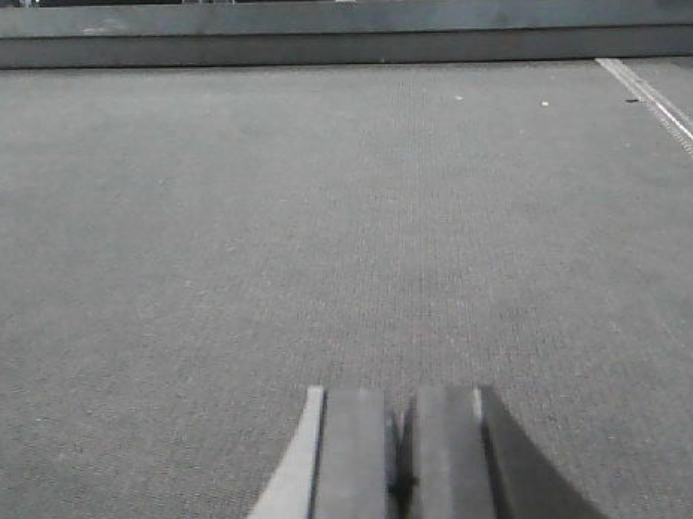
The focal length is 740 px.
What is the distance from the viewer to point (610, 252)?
17.46 inches

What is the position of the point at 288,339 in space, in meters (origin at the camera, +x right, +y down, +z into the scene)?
(-0.029, 0.041, 0.381)

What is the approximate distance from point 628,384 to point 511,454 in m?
0.261

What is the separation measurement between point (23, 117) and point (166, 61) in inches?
9.04

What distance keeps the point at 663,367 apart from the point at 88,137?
1.849 feet

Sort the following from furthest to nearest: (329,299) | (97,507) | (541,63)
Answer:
(541,63) > (329,299) > (97,507)

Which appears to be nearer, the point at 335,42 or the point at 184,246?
the point at 184,246

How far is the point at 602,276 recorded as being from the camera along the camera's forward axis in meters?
0.418

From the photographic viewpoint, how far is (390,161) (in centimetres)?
61.1

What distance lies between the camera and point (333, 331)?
1.260 feet

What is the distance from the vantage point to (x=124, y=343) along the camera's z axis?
39.0 cm

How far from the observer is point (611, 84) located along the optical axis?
30.75 inches

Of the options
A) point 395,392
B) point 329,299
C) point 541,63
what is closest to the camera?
point 395,392

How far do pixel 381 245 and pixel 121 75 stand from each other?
59.8cm

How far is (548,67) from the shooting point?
2.839 ft

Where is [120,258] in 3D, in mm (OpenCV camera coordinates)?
(-142, -1, 480)

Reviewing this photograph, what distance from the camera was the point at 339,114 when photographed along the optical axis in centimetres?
74.2

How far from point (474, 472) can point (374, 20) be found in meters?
0.880

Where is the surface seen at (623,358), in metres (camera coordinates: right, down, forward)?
(0.132, 0.047, 0.349)

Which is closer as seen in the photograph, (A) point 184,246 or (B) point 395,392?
(B) point 395,392

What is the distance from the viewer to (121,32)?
95.0 centimetres

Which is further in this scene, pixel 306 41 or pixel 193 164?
pixel 306 41

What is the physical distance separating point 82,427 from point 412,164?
1.149ft
